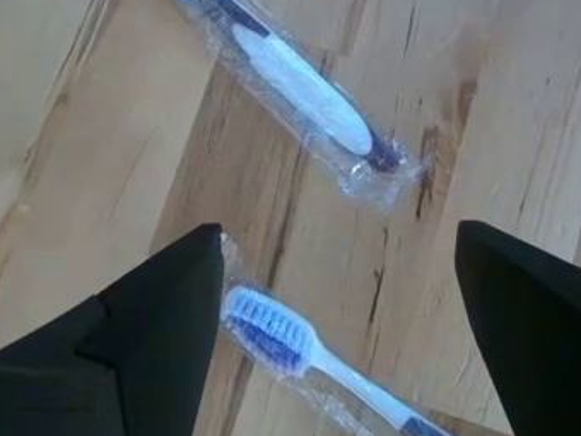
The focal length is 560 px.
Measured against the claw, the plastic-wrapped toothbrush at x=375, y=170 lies right.
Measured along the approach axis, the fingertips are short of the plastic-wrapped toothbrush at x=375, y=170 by 7 centimetres.
